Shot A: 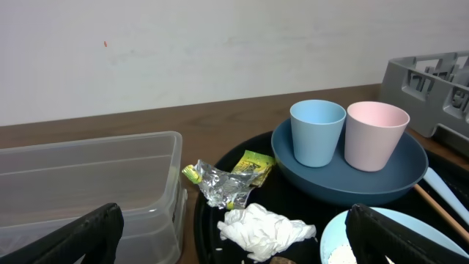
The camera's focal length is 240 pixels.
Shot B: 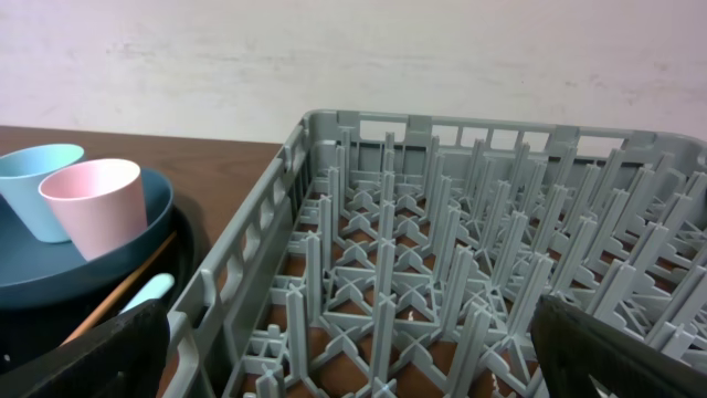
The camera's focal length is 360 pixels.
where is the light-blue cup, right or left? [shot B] left
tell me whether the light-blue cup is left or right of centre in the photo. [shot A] right
